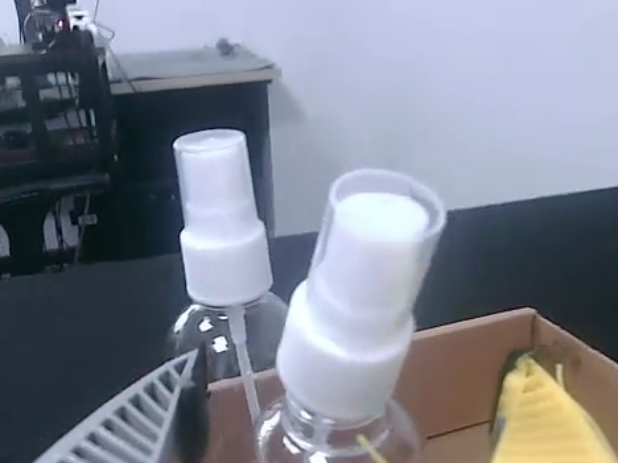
what is distance of the point at column 161, row 194 to the camera
A) 276.4 centimetres
B) 180.8 centimetres
B

what is distance of the point at column 369, row 123 to the camera
A) 59.7 centimetres
B) 171.6 centimetres
C) 101.2 centimetres
B

what is distance of the point at column 606, row 74 to the camera
A) 25.1 centimetres
B) 60.7 centimetres
C) 39.0 centimetres
D) 94.6 centimetres
D

what is distance of the point at column 24, row 264 to the camera
A) 919.0 centimetres
B) 226.5 centimetres
C) 112.4 centimetres
D) 456.2 centimetres
C

what is distance of the point at column 163, row 170 to the camera
A) 112.8 centimetres
B) 183.4 centimetres
B

what is distance of the point at column 510, row 302 to the camera
A) 82.6 centimetres
B) 19.6 centimetres
C) 9.5 centimetres
D) 40.2 centimetres
D

